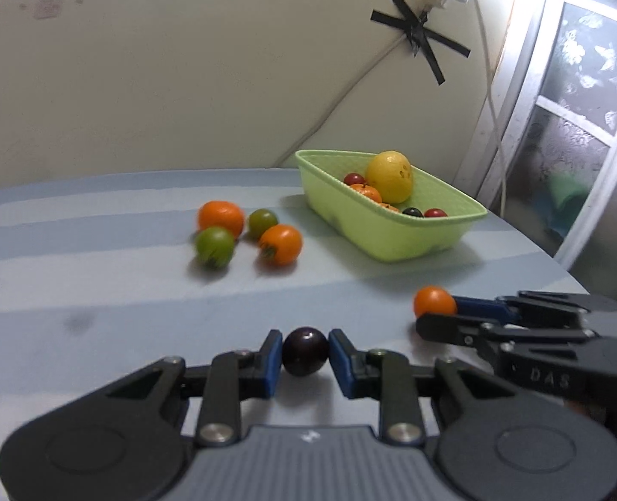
Which is nearer to the camera, would you say: point (170, 104) or point (320, 371)?
A: point (320, 371)
B: point (170, 104)
A

Distance of point (104, 301) from the lens?
A: 11.7 centimetres
B: 24.9 centimetres
C: 17.0 centimetres
C

Which one's further back, point (532, 360) or point (150, 223)?
A: point (532, 360)
B: point (150, 223)
B

Is point (167, 99) located more distant from the camera compared to point (139, 31)?
A: No
B: Yes
B

